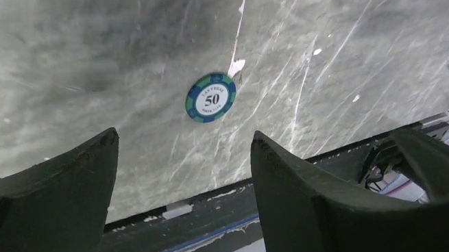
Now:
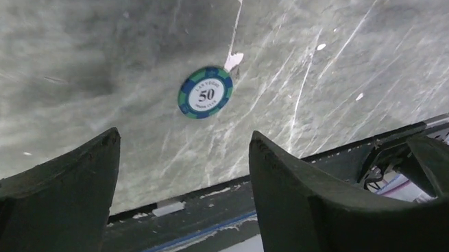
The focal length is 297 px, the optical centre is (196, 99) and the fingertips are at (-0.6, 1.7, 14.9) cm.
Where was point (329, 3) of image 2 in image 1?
[323, 11]
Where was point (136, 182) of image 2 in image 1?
[146, 185]
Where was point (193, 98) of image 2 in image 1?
[200, 103]
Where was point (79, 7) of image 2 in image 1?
[96, 21]
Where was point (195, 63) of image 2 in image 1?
[200, 70]
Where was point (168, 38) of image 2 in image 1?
[176, 47]
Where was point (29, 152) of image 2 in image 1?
[48, 157]
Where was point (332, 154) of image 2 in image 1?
[332, 155]
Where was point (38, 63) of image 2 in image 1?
[59, 73]
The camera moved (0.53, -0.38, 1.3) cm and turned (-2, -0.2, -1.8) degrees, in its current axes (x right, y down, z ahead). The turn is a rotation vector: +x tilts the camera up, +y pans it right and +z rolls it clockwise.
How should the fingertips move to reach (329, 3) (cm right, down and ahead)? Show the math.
In image 1: (323, 11)
Lens distortion: small
Corrected for the turn = (323, 11) rotated by (2, 0.2, 1.8) degrees = (329, 4)
Parallax in y = 4 - 3 = 1 px, too small to triangulate
Depth: about 20.6 cm
Right of the camera = (x - centre x) * depth / focal length = (329 - 196) * 20.6 / 297 = 9.2 cm
Down from the camera = (y - centre y) * depth / focal length = (3 - 99) * 20.6 / 297 = -6.7 cm
From the fingertips = (right, down, depth) - fingertips = (9.2, -6.7, 20.6) - (-0.6, 1.7, 14.9) = (9.8, -8.4, 5.7) cm
Between the fingers? no
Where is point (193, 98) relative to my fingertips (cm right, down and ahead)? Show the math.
In image 1: (200, 103)
Lens distortion: small
Corrected for the turn = (200, 103) rotated by (2, 0.2, 1.8) degrees = (201, 93)
Parallax in x = 201 - 193 = 8 px, too small to triangulate
Depth: about 19.8 cm
Right of the camera = (x - centre x) * depth / focal length = (193 - 196) * 19.8 / 297 = -0.2 cm
Down from the camera = (y - centre y) * depth / focal length = (98 - 99) * 19.8 / 297 = -0.1 cm
From the fingertips = (right, down, depth) - fingertips = (-0.2, -0.1, 19.8) - (-0.6, 1.7, 14.9) = (0.4, -1.8, 4.9) cm
Between the fingers? no
